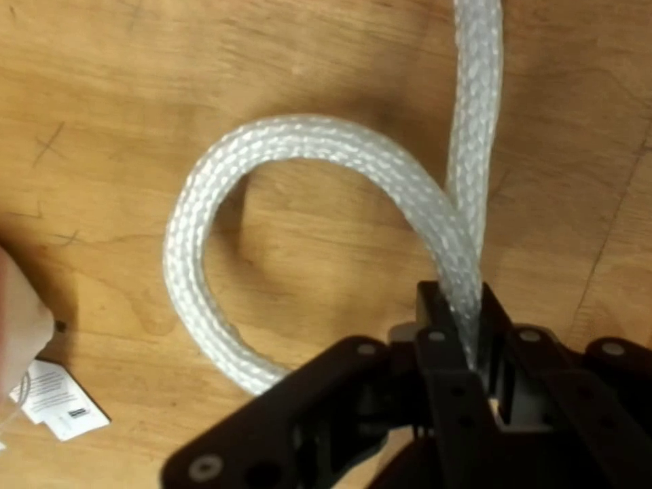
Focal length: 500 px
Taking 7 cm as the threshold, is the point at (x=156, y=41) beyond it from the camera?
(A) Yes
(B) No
A
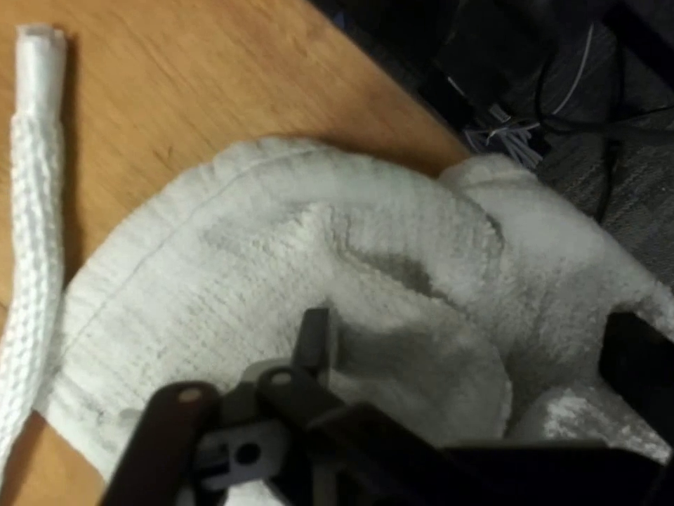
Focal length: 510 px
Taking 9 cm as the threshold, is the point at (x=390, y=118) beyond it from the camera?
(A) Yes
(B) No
A
